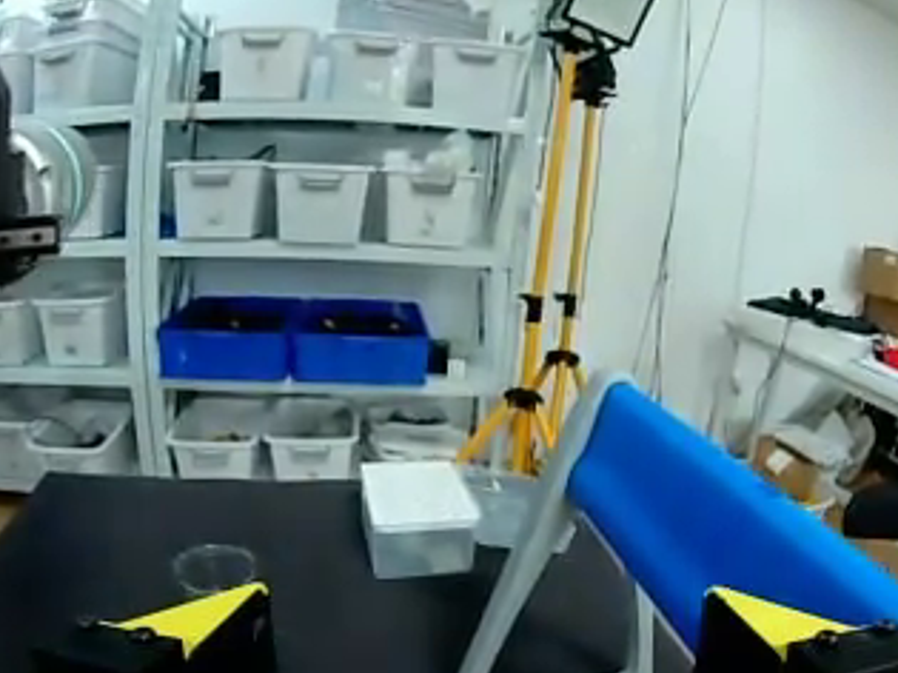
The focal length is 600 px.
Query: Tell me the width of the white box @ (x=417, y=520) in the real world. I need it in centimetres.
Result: 11.3 centimetres.
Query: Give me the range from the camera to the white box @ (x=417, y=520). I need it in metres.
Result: 0.555 metres.
